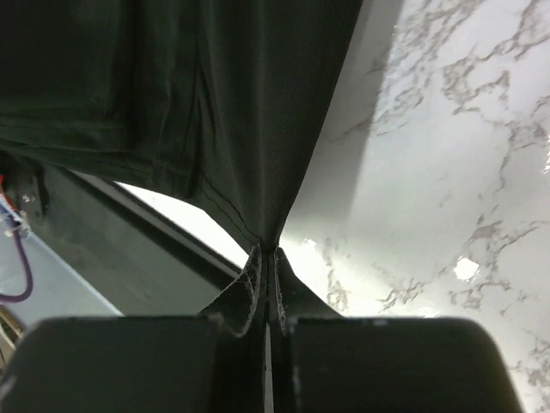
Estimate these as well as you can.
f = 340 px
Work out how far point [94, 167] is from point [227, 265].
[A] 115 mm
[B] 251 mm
[A] 115 mm
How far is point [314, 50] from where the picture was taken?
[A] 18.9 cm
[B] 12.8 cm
[B] 12.8 cm
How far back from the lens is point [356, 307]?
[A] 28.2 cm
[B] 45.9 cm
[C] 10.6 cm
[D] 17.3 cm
[D] 17.3 cm
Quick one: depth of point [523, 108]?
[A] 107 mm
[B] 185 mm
[A] 107 mm
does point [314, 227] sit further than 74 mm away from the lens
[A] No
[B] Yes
[B] Yes
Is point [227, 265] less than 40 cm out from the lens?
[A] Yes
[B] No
[A] Yes
